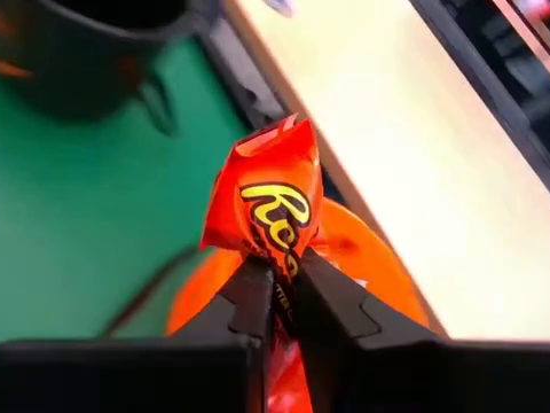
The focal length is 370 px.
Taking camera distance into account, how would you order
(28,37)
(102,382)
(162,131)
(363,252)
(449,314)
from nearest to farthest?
(102,382), (28,37), (363,252), (162,131), (449,314)

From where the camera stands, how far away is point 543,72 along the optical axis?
8.165 feet

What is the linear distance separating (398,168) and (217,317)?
58.1 centimetres

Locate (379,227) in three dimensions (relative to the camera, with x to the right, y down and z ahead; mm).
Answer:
(138, 28, 507)

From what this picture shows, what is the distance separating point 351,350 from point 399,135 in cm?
64.5

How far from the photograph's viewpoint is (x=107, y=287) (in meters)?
0.29

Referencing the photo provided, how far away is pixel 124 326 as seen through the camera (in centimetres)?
28.6

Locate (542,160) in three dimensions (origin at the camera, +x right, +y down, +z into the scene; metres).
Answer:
(1.702, -0.296, 2.508)

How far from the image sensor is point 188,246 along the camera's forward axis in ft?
1.16

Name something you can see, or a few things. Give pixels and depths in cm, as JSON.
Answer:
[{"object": "orange candy packet", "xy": [267, 207], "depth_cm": 10.1}]

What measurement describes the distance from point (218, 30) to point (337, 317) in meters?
0.54

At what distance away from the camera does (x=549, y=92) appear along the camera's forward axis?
8.169 feet

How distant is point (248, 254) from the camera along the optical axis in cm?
9.9

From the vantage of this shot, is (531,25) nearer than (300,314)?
No

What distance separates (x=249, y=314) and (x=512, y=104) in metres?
2.99

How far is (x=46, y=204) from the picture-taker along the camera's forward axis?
0.961 feet

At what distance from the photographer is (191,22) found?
0.965 ft

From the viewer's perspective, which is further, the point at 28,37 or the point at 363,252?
the point at 363,252
